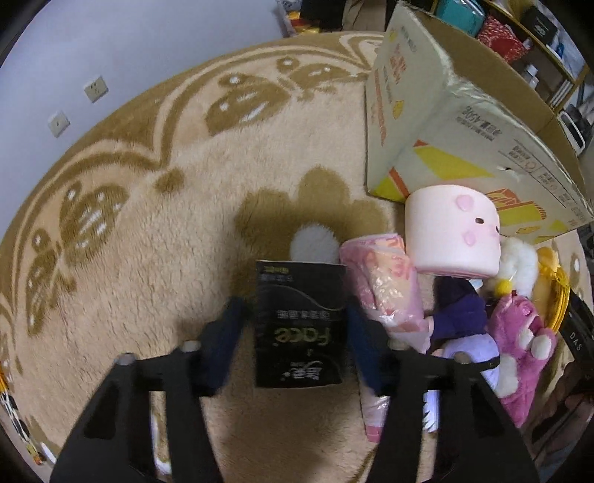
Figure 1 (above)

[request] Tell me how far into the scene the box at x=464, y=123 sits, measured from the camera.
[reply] Roughly 7.1 cm from the viewpoint.
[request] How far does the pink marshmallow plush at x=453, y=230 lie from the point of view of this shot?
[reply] 10.8 cm.
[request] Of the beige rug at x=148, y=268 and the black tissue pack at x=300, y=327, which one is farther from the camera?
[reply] That would be the beige rug.
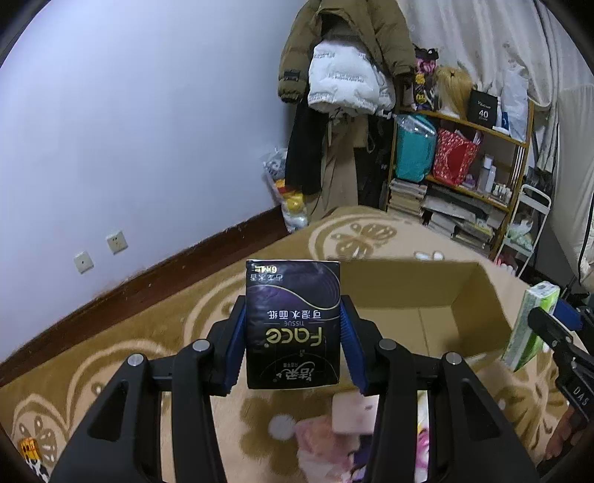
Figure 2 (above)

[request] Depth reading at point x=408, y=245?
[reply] Around 49.7 cm.
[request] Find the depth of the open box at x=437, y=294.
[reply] Estimated at 30.7 cm.
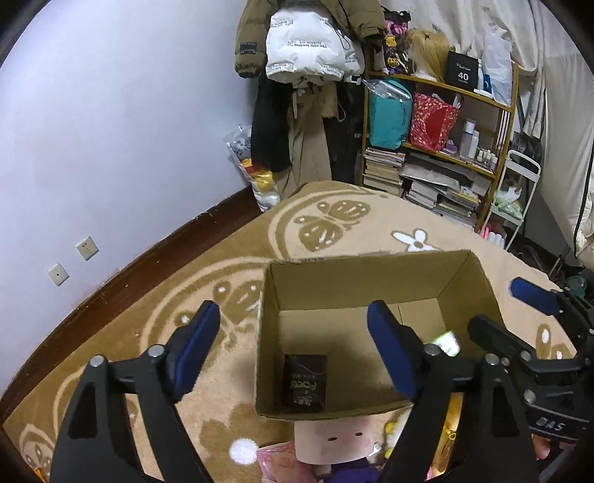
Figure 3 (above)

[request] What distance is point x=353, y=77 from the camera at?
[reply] 76.6 cm or so.
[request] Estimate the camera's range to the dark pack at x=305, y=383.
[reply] I'd estimate 21.1 cm.
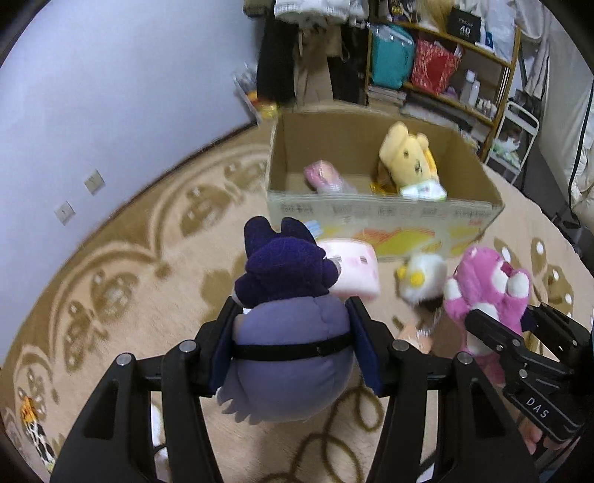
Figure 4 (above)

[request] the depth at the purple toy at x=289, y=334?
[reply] Around 8.5 cm.
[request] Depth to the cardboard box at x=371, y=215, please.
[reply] Roughly 18.2 cm from the viewpoint.
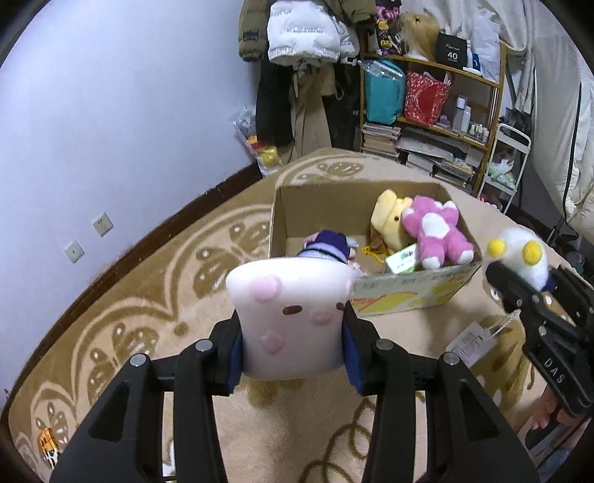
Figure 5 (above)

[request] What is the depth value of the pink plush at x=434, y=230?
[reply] Its depth is about 22.6 cm.
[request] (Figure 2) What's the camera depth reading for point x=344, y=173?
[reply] Depth: 115.1 cm.
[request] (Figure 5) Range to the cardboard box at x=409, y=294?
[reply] The cardboard box at x=409, y=294 sits about 23.7 cm away.
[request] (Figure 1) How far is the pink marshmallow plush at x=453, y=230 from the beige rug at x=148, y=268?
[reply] Somewhere around 18.6 cm.
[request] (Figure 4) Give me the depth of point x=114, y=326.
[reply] 20.6 cm.
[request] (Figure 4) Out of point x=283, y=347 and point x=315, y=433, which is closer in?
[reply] Point x=283, y=347 is closer.
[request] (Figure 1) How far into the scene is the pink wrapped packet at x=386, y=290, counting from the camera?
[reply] Around 11.8 cm.
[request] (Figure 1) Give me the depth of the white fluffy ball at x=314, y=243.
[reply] 14.4 cm.
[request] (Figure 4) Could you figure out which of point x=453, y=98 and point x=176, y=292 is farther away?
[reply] The farther one is point x=453, y=98.
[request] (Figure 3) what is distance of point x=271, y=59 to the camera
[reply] 59.9 cm, roughly.
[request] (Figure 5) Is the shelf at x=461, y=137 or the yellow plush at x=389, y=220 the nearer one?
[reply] The yellow plush is closer.
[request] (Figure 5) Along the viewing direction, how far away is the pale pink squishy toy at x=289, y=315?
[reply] I'd say 8.8 cm.
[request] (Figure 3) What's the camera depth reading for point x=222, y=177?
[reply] Point x=222, y=177 sits about 118.2 cm away.
